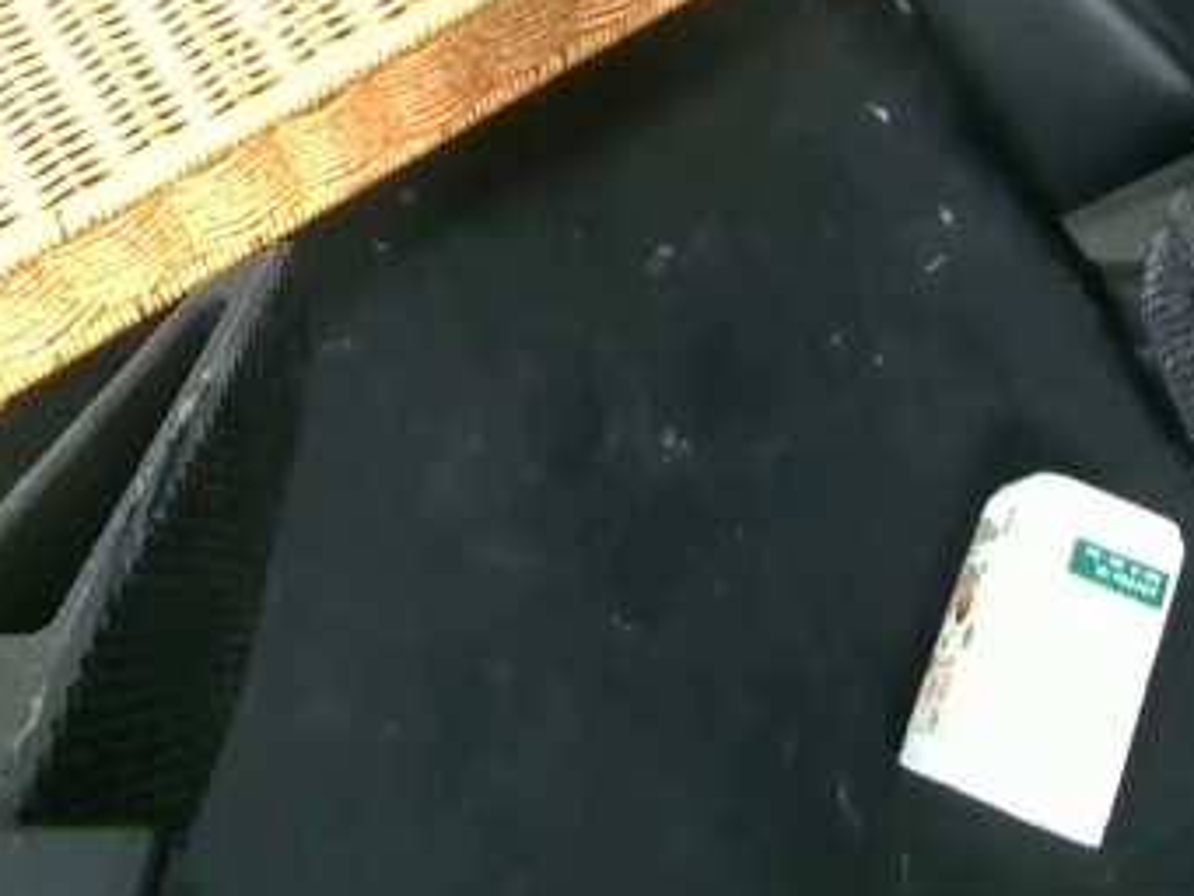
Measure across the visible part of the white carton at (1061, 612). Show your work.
Real size ~ 7.9 cm
Endpoints: (997, 807), (1102, 492)
Size in the image = sqrt((1102 - 997)**2 + (807 - 492)**2) = 332 px
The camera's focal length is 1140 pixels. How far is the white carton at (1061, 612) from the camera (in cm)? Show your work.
Distance = focal length * real size / size in the image = 1140 * 7.9 / 332 = 27.1 cm
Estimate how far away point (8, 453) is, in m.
0.318
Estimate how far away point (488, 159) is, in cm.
34.4
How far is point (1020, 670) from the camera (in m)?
0.266
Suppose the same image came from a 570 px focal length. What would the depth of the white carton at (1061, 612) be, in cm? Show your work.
Distance = focal length * real size / size in the image = 570 * 7.9 / 332 = 13.6 cm
